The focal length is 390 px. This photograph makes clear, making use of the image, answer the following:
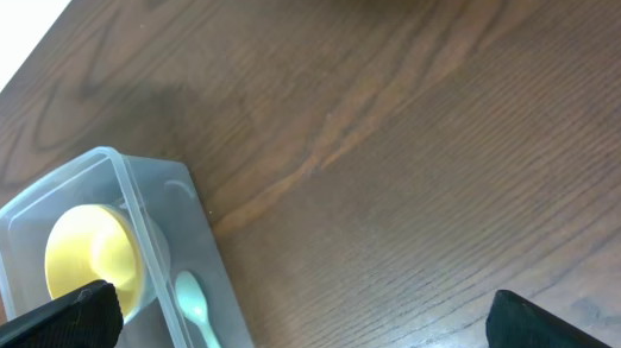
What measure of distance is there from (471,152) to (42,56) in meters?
0.509

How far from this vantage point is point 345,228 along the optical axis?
0.327m

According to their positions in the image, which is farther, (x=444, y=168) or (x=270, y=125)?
(x=270, y=125)

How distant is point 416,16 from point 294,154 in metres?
0.150

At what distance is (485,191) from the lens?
0.287 meters

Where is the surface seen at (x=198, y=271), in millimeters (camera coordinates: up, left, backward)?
(-97, 112, -379)

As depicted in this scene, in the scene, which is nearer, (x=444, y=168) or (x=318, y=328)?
(x=444, y=168)

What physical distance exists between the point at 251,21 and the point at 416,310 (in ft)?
0.958

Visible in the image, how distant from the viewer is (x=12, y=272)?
1.133ft

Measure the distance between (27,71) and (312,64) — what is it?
39.3cm

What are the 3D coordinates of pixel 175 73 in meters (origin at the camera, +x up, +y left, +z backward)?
(0.104, 0.139, -0.393)

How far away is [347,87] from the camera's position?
326 millimetres

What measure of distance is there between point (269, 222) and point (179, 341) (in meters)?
0.125

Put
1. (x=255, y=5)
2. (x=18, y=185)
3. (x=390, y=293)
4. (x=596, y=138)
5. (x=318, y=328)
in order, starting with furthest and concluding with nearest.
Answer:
(x=18, y=185), (x=255, y=5), (x=318, y=328), (x=390, y=293), (x=596, y=138)

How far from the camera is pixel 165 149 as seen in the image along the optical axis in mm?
397

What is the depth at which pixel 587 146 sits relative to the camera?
10.42 inches

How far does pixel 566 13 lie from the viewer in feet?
0.881

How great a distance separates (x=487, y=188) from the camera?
28.7cm

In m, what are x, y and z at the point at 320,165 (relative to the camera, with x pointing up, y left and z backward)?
(0.007, -0.009, -0.335)

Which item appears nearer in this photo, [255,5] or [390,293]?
[390,293]

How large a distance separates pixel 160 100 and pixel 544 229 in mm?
366

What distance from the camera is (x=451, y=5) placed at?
296 millimetres

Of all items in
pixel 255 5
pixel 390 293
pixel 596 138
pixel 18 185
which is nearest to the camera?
pixel 596 138
